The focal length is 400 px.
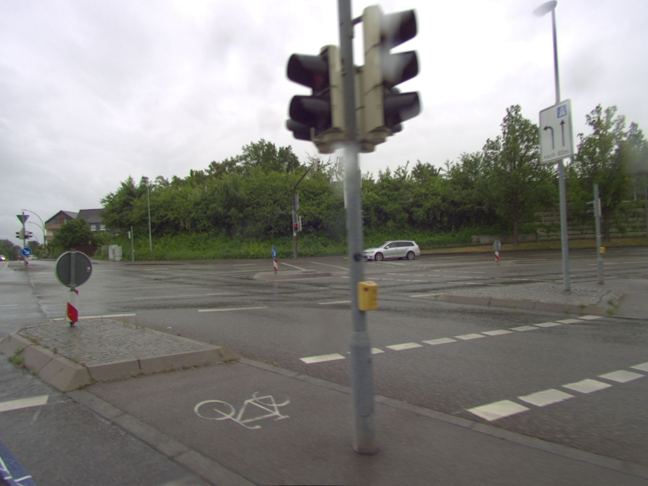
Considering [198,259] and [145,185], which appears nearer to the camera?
[198,259]

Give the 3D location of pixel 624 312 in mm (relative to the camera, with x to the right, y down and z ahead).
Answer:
(6257, 1402, 8650)

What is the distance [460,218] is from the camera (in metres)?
43.9

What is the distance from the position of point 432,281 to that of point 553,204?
35078mm

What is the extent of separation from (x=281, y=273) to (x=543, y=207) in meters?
35.4

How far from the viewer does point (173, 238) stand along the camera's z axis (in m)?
42.0

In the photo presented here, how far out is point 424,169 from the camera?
44385 mm

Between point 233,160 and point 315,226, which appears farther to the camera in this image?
point 233,160

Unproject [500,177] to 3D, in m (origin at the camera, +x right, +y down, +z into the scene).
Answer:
(15.73, -5.62, 36.57)

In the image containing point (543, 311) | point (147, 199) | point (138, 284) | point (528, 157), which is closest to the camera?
point (543, 311)

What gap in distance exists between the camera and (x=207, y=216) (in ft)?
133

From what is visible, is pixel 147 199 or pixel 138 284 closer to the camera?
pixel 138 284

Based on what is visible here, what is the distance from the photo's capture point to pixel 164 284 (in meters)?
16.2

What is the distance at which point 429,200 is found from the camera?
135ft

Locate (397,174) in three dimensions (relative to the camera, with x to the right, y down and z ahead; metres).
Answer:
(7.65, -6.92, 42.48)

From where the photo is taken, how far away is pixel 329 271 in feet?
69.3

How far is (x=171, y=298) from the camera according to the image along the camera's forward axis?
37.9ft

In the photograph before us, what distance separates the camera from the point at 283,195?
4075 cm

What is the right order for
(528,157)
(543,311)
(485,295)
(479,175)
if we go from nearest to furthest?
1. (543,311)
2. (485,295)
3. (528,157)
4. (479,175)

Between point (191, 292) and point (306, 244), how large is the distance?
24.3 metres

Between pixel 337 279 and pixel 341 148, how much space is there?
14.1 meters

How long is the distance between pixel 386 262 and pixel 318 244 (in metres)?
11.5

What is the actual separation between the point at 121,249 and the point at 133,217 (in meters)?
4.24
